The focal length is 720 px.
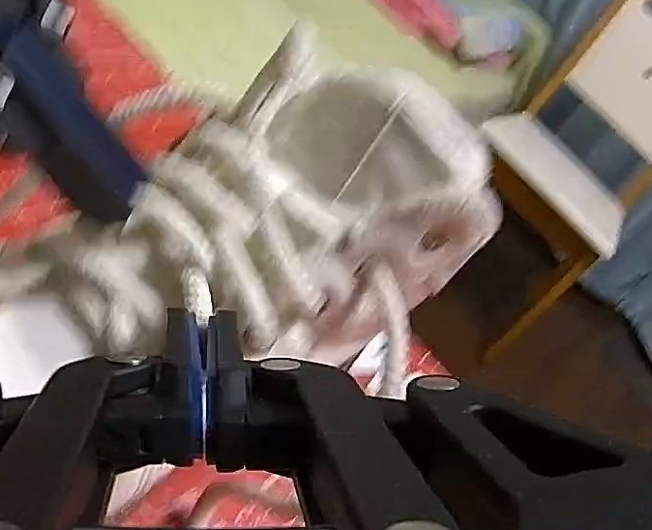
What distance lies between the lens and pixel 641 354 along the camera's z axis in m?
2.35

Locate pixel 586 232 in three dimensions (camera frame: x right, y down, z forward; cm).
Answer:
(56.2, -5.6, 148.6)

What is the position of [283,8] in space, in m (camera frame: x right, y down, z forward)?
(-0.075, -0.501, 1.355)

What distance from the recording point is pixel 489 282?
2.01 m

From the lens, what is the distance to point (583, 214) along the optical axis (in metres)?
1.53

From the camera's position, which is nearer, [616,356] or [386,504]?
[386,504]

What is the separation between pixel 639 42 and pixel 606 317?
1.02 meters

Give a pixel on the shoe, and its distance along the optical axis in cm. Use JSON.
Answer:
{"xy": [369, 139], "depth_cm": 16.3}

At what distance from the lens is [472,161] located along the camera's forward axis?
16.2 centimetres

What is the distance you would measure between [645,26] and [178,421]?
1911 millimetres

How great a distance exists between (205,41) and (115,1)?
154 mm

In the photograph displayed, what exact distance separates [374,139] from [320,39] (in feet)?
4.14

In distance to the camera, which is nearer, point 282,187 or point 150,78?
point 282,187

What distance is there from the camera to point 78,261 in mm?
155

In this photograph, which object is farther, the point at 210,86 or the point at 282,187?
the point at 210,86

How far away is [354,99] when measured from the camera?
0.540 feet

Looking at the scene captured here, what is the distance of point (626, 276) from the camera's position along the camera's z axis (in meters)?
2.30

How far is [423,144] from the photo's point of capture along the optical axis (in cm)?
15.9

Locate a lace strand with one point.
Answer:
(196, 284)
